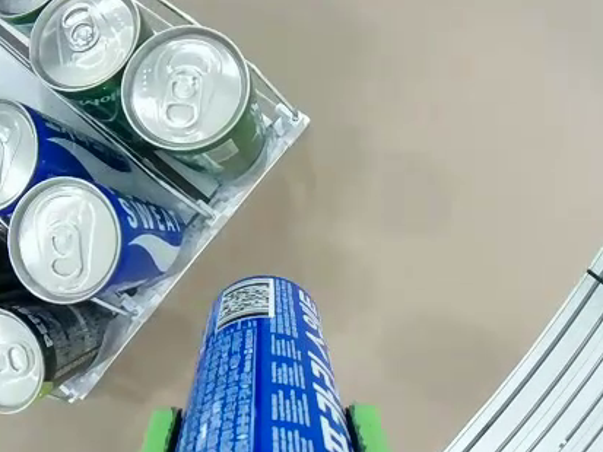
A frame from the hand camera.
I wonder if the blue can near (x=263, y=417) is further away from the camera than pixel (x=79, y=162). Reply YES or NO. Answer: NO
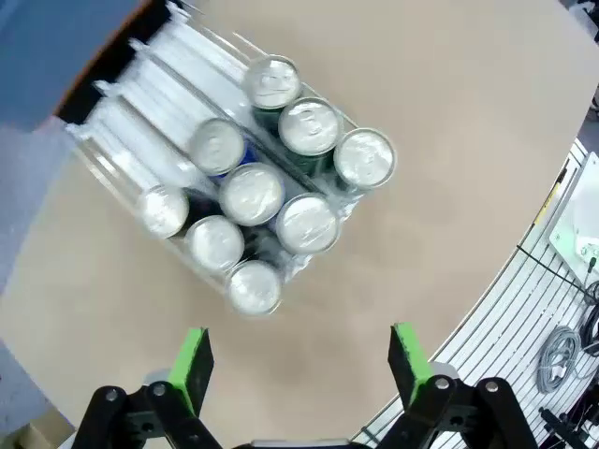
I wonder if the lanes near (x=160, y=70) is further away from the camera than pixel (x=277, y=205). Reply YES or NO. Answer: YES
